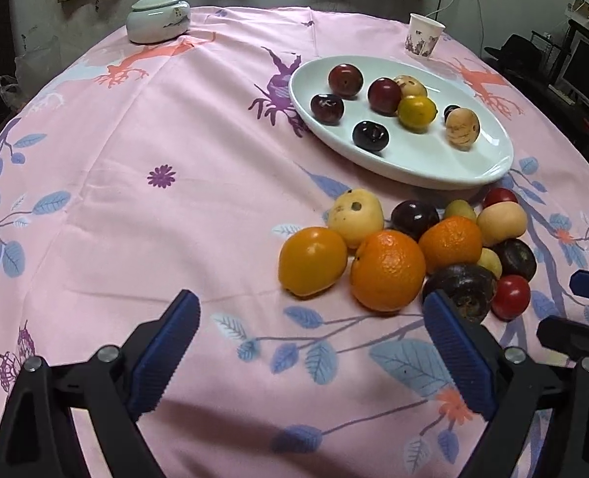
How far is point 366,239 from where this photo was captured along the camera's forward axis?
0.17m

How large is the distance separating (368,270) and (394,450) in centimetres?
9.6

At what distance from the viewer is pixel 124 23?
0.86 metres

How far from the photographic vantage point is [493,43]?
0.99 meters

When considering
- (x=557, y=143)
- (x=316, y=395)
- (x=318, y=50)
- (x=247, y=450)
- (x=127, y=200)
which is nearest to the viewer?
(x=247, y=450)

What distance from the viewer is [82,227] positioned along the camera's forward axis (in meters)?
0.19

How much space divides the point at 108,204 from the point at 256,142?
138 mm

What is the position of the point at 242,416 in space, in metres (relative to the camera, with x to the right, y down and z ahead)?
(-0.026, 0.087, 0.127)

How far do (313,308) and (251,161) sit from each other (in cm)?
13.6

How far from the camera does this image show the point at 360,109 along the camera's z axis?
0.31 metres

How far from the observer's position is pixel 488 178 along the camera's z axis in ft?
0.69

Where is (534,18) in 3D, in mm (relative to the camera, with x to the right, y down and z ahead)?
(1182, -1054, 813)

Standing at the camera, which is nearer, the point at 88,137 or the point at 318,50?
the point at 88,137

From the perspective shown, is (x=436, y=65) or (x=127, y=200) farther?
(x=436, y=65)

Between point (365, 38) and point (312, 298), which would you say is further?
point (365, 38)

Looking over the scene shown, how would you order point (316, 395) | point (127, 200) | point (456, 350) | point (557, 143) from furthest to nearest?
point (557, 143)
point (127, 200)
point (316, 395)
point (456, 350)

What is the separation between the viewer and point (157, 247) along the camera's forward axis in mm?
189

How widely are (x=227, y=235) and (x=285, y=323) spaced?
0.236ft

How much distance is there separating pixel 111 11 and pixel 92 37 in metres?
0.15

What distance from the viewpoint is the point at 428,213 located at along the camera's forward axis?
194 millimetres

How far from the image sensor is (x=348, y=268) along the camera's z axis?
19.0cm

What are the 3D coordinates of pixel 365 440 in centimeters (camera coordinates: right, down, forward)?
(3.1, 9.6, 11.6)

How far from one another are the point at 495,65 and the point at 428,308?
4.907ft
